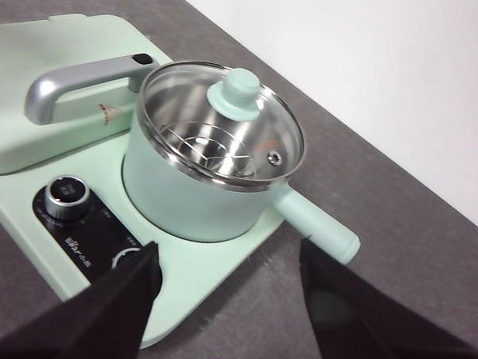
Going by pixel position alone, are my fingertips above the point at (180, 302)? Yes.
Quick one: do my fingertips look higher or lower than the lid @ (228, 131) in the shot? Lower.
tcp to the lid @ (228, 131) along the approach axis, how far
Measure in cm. ~24.2 centimetres.
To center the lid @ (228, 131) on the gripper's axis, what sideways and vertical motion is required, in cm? Left 0.1 centimetres and down 2.5 centimetres.
